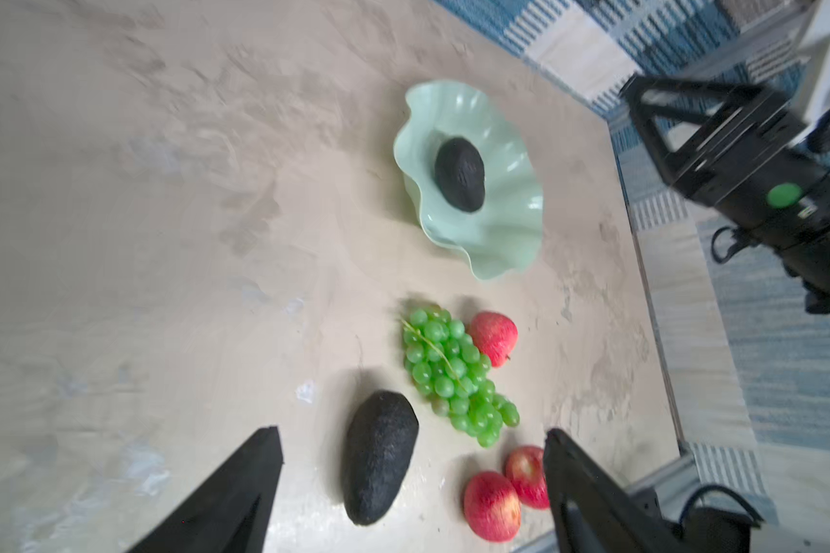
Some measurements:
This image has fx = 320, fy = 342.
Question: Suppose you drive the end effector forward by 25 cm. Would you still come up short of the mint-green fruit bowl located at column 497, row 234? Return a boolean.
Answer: true

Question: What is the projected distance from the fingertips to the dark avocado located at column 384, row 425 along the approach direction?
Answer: 114 mm

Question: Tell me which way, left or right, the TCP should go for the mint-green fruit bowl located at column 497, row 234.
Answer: right

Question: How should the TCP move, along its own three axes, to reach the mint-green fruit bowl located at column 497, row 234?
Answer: 120 mm right, 74 mm down and 339 mm forward

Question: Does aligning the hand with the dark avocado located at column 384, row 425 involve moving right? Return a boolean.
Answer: false

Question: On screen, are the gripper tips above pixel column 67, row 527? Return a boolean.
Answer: true

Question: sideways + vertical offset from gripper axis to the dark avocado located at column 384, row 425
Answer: 19 mm left and 135 mm down

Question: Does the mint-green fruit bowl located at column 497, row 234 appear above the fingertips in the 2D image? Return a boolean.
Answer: true

